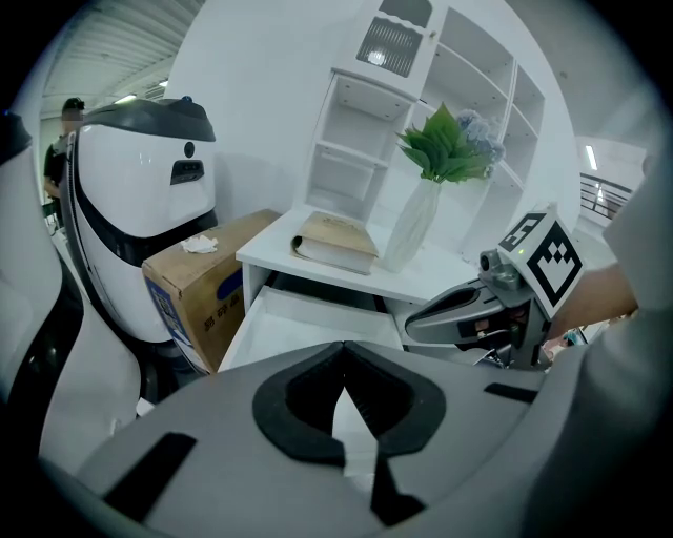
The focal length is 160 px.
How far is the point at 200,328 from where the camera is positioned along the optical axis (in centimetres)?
30.4

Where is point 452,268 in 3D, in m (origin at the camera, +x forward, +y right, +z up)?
(0.543, 0.447, -0.005)

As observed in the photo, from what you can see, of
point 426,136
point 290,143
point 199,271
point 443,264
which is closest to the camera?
point 426,136

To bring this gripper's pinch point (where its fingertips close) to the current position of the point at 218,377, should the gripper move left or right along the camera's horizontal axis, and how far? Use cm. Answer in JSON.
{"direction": "left", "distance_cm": 6.5}

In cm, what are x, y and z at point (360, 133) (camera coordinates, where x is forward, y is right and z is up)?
(59.8, 10.0, 61.2)

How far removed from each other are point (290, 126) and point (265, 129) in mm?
126

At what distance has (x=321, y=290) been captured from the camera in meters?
0.513

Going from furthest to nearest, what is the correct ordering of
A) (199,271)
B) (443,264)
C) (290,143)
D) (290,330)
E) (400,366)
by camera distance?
1. (290,143)
2. (443,264)
3. (290,330)
4. (199,271)
5. (400,366)

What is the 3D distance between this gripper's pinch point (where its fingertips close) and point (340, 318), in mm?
289

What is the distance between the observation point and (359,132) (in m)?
0.595

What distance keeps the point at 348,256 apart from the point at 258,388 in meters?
0.251

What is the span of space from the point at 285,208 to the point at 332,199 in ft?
0.826

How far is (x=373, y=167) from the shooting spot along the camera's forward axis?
24.90 inches

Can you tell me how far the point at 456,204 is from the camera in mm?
745

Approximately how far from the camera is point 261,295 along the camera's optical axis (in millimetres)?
330

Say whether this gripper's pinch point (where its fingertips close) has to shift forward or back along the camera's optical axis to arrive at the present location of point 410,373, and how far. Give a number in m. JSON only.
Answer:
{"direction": "back", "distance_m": 0.047}

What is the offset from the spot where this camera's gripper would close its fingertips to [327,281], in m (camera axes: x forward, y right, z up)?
(0.158, -0.026, 0.030)

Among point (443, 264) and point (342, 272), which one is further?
point (443, 264)

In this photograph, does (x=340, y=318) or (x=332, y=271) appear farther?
(x=340, y=318)

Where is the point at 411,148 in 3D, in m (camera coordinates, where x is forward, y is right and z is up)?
(0.230, 0.131, 0.213)

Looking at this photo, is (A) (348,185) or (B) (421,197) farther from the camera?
(A) (348,185)

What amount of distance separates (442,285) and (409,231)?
197 mm

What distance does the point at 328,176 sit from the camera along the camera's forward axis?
706mm

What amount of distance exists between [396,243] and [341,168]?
57.0cm

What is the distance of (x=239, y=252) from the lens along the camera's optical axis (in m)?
0.240

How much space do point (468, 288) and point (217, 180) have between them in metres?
1.087

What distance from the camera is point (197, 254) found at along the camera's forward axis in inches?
11.73
